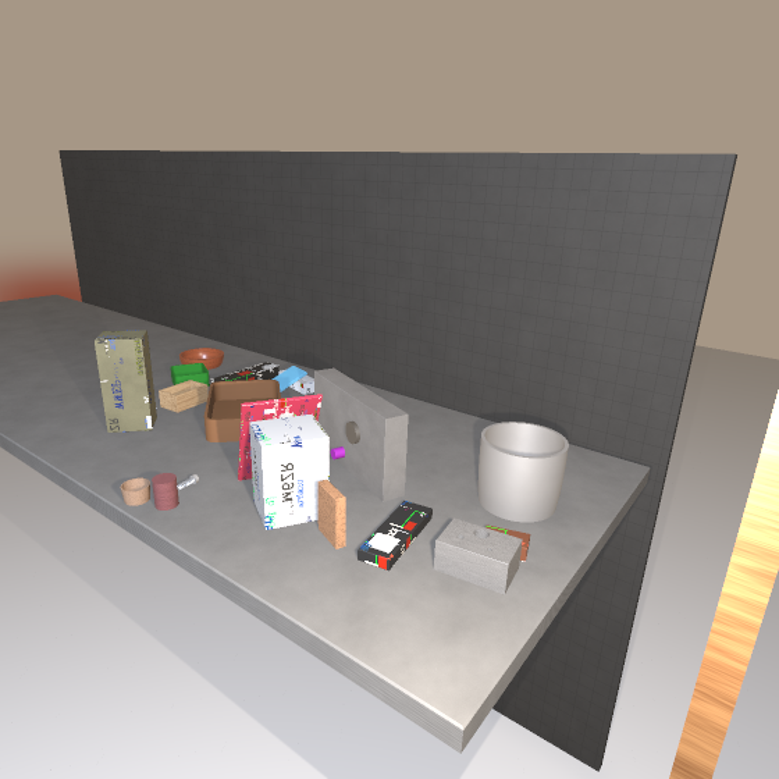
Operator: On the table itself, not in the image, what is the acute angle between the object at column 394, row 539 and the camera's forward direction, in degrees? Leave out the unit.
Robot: 26
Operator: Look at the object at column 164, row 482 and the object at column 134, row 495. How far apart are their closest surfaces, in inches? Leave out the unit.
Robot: 0.4
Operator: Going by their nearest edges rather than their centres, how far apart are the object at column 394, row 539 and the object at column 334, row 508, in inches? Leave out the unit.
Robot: 1.0
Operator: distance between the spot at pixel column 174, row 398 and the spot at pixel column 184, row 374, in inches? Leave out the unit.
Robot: 7.4
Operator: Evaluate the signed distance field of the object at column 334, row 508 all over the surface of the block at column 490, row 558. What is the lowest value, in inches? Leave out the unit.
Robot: 4.3
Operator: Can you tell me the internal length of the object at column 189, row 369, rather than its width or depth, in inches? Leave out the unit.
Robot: 2.7
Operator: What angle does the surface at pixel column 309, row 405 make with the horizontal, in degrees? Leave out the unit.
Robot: 64
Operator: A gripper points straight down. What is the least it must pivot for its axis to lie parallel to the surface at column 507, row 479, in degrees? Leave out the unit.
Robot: 1
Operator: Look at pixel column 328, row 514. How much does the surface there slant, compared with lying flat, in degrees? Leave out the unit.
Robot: 90
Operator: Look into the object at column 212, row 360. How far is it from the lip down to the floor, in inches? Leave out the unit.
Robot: 0.9
